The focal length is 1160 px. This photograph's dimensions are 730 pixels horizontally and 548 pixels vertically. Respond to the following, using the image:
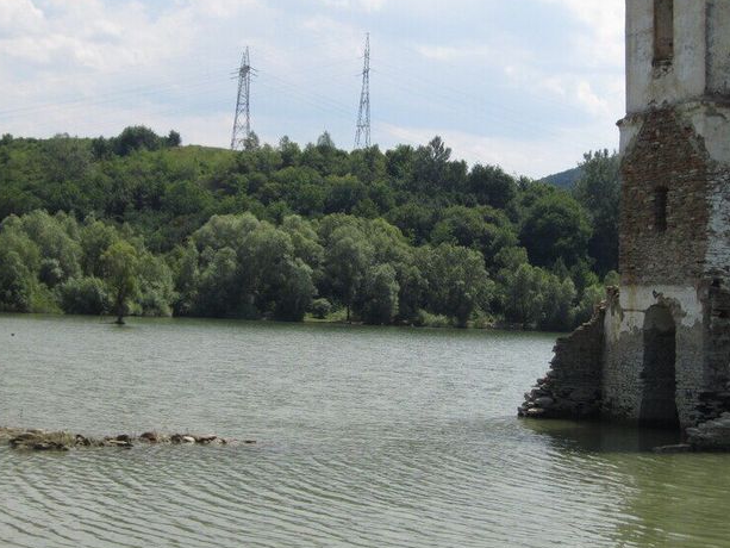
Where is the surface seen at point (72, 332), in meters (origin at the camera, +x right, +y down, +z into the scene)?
(-14.06, 2.83, 56.01)

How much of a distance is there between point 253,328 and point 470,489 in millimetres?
55451

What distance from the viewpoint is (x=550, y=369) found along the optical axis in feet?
80.0

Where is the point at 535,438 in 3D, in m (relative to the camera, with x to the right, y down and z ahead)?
(3.14, 3.04, 21.34)

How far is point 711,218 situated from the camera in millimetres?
20440

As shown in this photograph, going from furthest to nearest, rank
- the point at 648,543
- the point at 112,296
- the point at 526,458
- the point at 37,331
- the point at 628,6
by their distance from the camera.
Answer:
1. the point at 112,296
2. the point at 37,331
3. the point at 628,6
4. the point at 526,458
5. the point at 648,543

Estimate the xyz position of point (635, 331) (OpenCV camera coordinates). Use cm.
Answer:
(525, 112, 2243)

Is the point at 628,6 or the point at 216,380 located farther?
the point at 216,380

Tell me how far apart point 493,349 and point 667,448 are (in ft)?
128

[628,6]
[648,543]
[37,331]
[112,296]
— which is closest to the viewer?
[648,543]

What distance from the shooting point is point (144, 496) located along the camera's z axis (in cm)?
1458

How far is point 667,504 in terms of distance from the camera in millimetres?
14944

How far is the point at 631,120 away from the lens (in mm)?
22589

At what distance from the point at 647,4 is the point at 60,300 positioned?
210ft

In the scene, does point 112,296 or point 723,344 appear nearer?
point 723,344

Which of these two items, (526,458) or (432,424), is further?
(432,424)

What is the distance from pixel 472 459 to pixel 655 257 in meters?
5.90

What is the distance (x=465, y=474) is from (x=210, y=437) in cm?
502

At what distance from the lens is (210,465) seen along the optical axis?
17.2 meters

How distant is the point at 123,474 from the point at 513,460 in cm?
622

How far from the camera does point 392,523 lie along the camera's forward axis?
1337cm

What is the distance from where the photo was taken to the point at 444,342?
63918 millimetres

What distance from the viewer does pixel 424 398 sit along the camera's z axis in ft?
99.0
